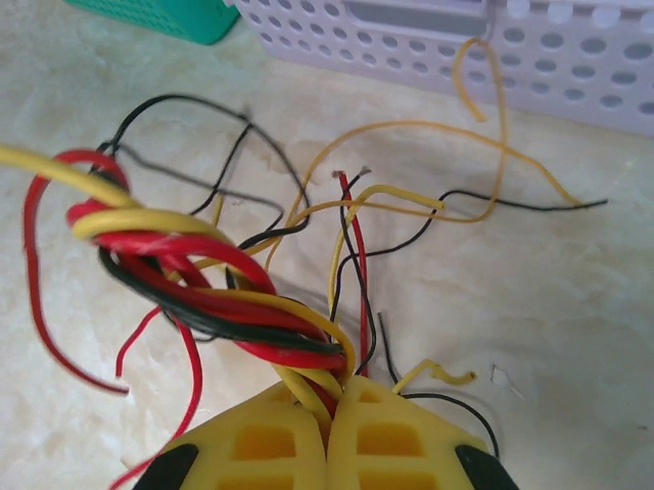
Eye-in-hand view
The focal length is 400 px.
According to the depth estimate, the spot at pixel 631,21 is 135 mm from the camera.
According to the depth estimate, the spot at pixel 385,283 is 201 mm from the camera.
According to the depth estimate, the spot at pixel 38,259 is 270 mm from the camera.
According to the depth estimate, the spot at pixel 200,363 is 213 mm from the camera.
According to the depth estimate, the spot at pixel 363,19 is 196 mm from the camera.
